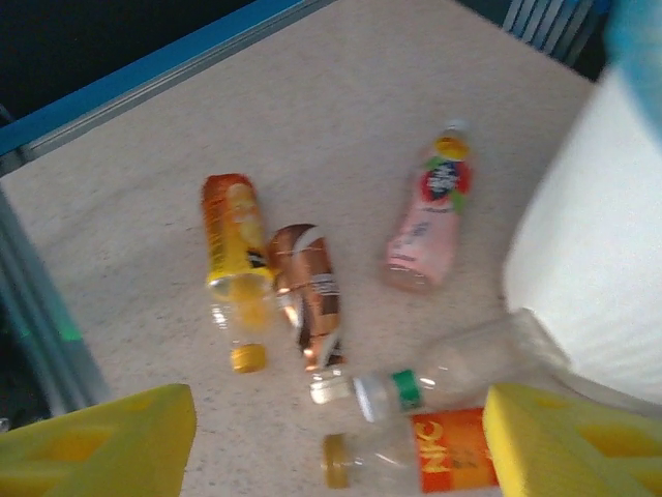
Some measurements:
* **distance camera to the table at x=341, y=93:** 22.0 inches
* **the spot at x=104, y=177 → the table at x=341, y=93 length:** 12.9 inches
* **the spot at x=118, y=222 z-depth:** 18.6 inches
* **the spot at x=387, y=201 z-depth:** 18.7 inches
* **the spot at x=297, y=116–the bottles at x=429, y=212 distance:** 9.8 inches
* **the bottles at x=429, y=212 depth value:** 15.6 inches
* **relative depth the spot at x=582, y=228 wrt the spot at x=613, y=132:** 2.0 inches
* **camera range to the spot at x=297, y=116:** 21.3 inches
